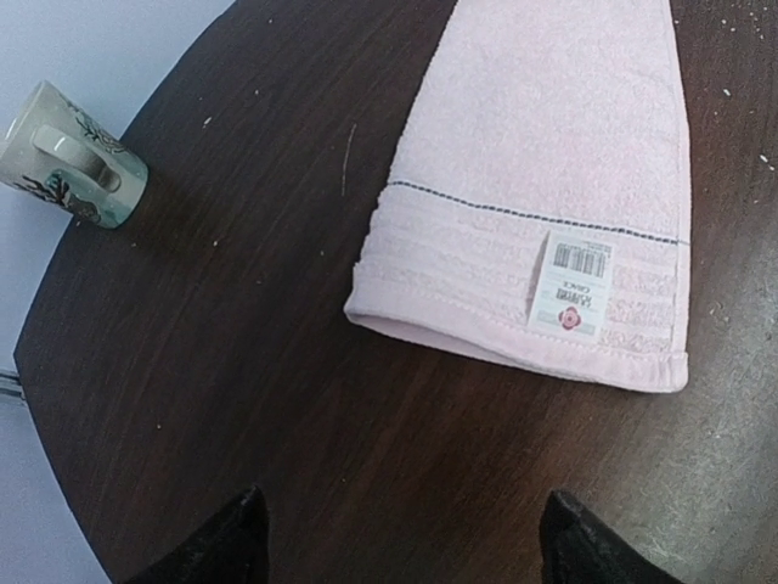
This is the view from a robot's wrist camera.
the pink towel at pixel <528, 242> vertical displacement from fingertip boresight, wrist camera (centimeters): 3.8 up
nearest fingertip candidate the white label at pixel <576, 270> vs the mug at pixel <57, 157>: white label
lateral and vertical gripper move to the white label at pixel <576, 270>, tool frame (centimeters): 7.5 to the right, 3.1 up
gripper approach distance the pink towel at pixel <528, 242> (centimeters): 11.4
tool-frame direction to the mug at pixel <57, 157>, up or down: up
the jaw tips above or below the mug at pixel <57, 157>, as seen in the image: below
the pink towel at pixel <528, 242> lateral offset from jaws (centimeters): 5.7 to the right
